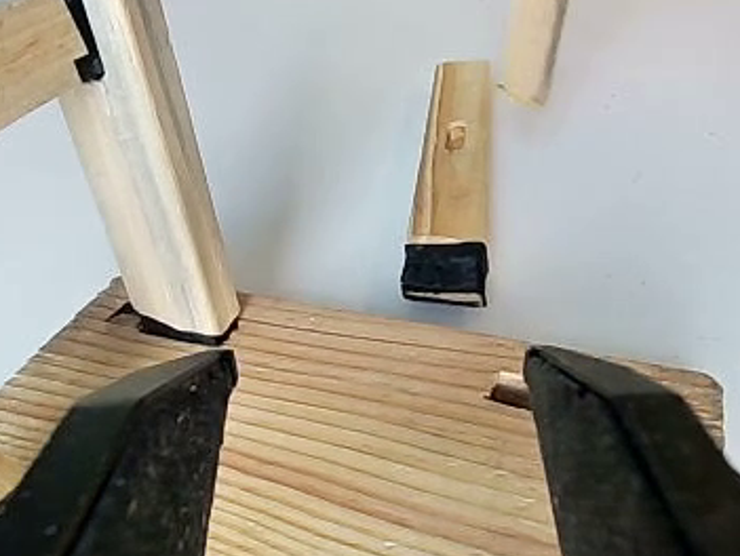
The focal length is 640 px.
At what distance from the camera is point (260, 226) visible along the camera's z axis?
32.8 cm

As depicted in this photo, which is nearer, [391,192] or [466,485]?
[466,485]

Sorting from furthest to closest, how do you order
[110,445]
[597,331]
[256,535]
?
1. [597,331]
2. [256,535]
3. [110,445]

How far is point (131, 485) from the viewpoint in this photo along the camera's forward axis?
64mm

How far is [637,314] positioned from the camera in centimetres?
25.9

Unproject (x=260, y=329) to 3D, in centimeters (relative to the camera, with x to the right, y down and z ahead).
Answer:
(-4.3, 2.1, 25.0)

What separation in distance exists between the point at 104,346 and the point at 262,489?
0.09 m

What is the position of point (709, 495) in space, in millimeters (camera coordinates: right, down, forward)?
(32, 21, 60)

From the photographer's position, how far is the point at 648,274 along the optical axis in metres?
0.28

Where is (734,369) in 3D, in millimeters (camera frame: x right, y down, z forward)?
(133, 34, 234)

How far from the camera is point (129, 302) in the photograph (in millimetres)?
256

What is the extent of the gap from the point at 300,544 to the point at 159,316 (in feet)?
0.34

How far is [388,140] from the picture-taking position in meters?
0.38

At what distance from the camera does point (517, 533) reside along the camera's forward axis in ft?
0.57

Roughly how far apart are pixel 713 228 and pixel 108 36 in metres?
0.26

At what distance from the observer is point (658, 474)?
6.2 centimetres

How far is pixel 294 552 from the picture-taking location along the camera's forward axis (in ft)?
0.57

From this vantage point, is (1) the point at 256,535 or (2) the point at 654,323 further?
(2) the point at 654,323

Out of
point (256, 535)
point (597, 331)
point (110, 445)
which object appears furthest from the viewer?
point (597, 331)

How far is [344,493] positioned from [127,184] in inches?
4.73

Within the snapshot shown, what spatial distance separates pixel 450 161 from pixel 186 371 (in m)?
0.26

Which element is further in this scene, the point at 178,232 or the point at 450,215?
the point at 450,215
